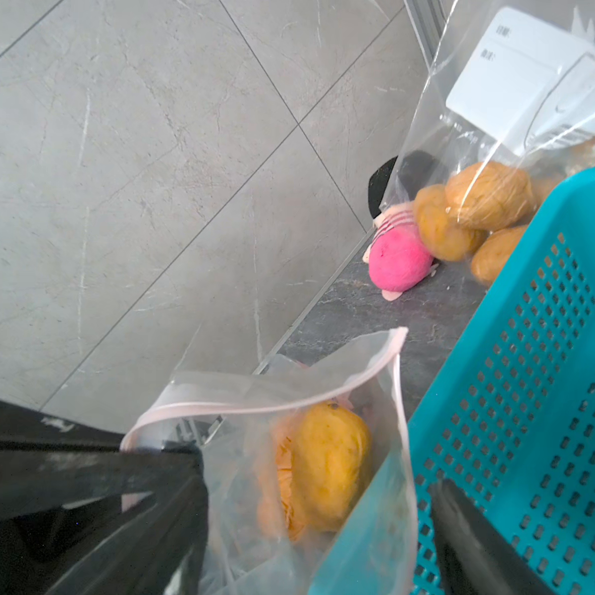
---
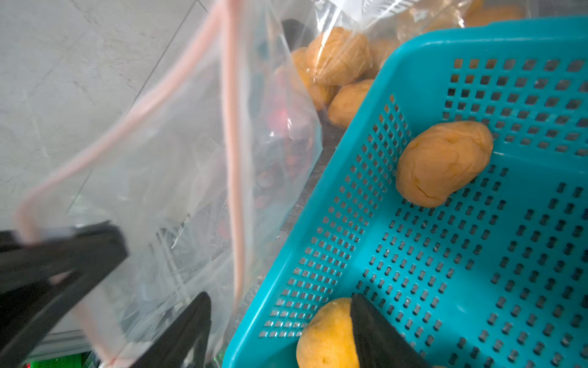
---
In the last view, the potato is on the right.
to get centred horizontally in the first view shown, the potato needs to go left.
